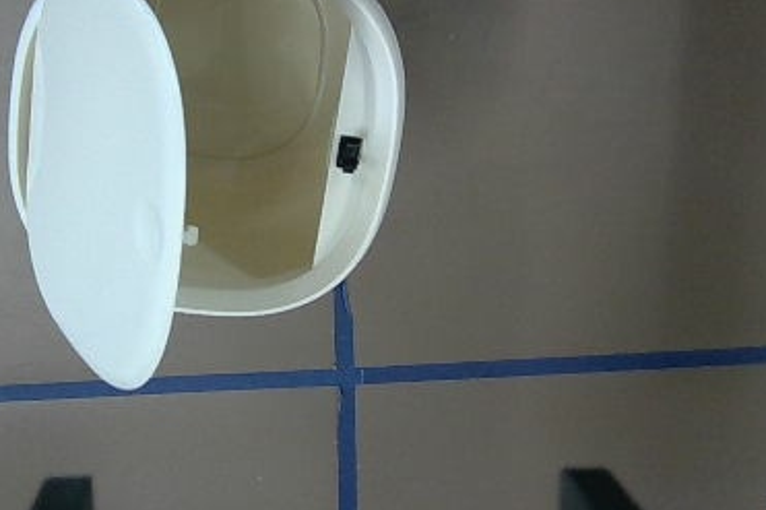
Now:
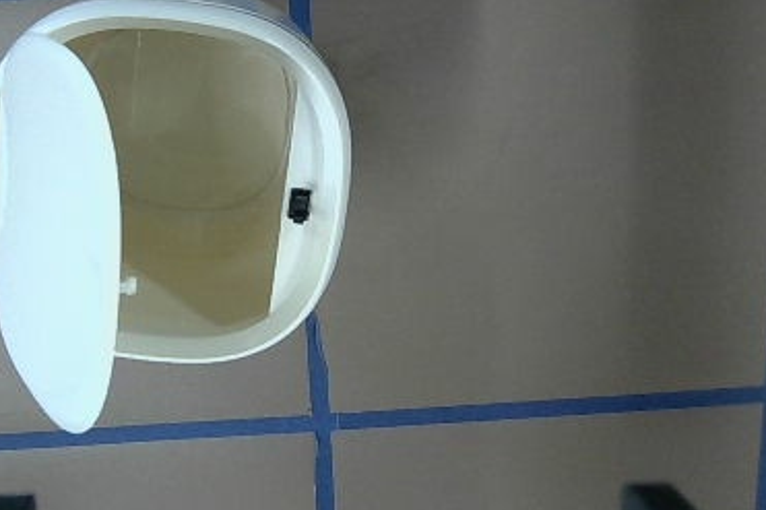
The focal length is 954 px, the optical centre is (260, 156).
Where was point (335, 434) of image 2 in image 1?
[359, 388]
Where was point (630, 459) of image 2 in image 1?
[657, 416]
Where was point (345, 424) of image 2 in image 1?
[370, 378]
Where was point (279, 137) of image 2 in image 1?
[315, 82]
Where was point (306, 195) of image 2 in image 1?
[356, 143]
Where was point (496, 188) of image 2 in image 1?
[534, 140]
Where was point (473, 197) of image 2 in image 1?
[510, 148]
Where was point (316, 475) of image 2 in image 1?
[339, 429]
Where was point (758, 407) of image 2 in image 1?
out of view
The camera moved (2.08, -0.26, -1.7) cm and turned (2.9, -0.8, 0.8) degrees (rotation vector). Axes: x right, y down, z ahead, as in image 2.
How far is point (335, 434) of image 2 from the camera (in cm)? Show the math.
Match in image 1: (359, 388)
Lens distortion: small
Corrected for the turn = (359, 388) rotated by (-2.9, 0.8, -0.8) degrees = (378, 439)
Disparity in x = 378 - 335 = 43 px
Pixels from centre = 378 - 260 = 118 px
Depth = (focal length * move right - pixels from centre * move ahead) / disparity = (954 * 2.08 - 118 * (-1.7)) / 43 = (1984.32 - (-200.6)) / 43 = 2184.92 / 43 = 50.8 cm
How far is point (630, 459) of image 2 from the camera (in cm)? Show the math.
Match in image 1: (657, 416)
Lens distortion: small
Corrected for the turn = (657, 416) rotated by (-2.9, 0.8, -0.8) degrees = (683, 465)
Disparity in x = 683 - 630 = 53 px
Pixels from centre = 683 - 260 = 423 px
Depth = (focal length * move right - pixels from centre * move ahead) / disparity = (954 * 2.08 - 423 * (-1.7)) / 53 = (1984.32 - (-719.1)) / 53 = 2703.42 / 53 = 51.0 cm
